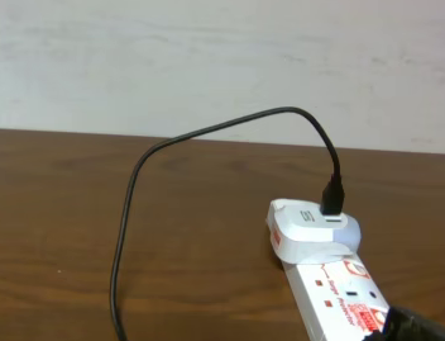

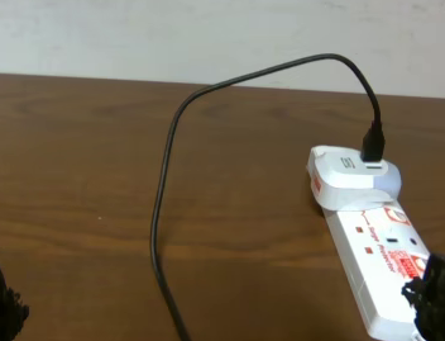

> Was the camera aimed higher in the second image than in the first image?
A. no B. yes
A
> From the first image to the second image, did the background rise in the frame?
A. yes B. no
A
